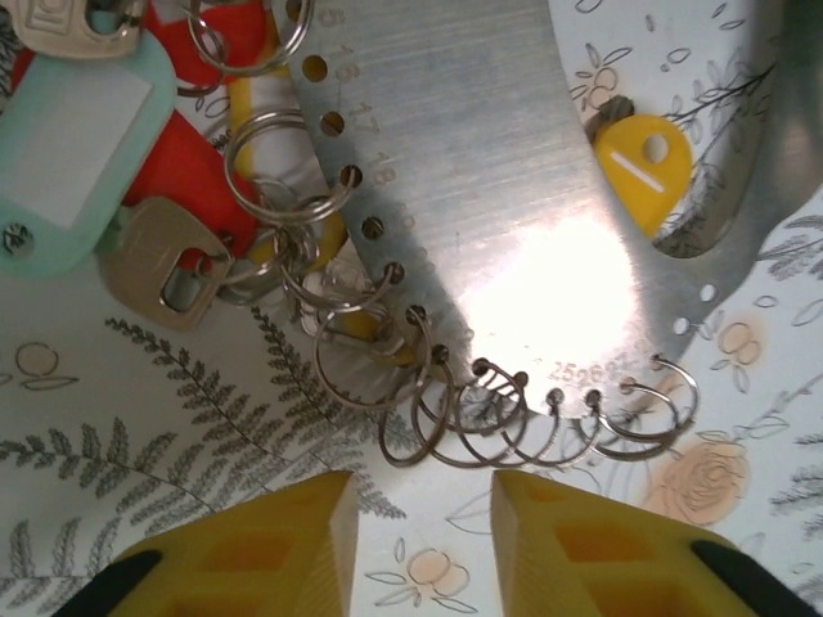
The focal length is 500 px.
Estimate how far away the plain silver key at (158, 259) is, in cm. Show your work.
Real size ≈ 2.3 cm
Edges: (110, 227), (215, 297)
Size in the image = √((215 - 110)² + (297 - 227)²) = 126 px
Depth = focal length · real size / size in the image = 500 · 2.3 / 126 = 9.1 cm
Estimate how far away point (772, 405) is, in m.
0.14
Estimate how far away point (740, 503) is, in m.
0.14
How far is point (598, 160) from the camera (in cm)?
10.4
